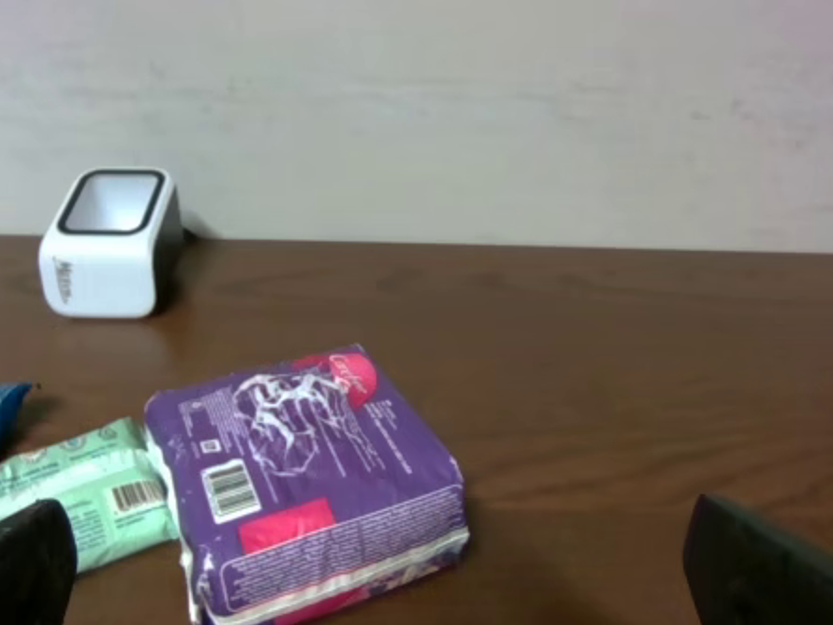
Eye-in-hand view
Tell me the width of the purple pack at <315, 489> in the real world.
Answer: 118 mm
